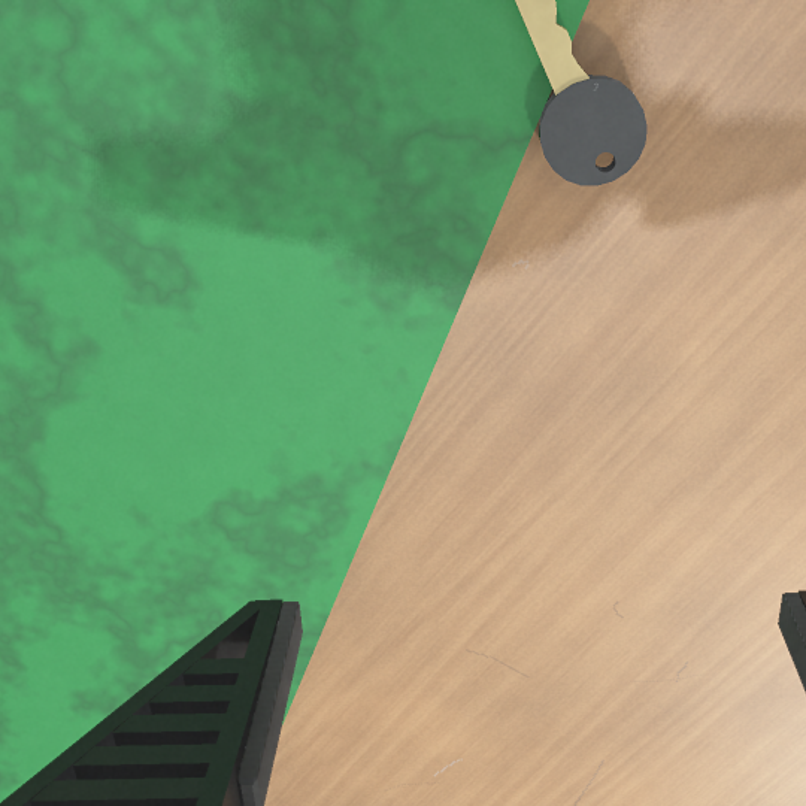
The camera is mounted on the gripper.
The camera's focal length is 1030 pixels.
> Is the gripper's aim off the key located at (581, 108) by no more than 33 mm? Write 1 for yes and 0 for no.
0
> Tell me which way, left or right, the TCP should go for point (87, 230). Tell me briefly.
Point (87, 230)? left.
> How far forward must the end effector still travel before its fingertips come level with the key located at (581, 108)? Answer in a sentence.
I'd say 93 mm.
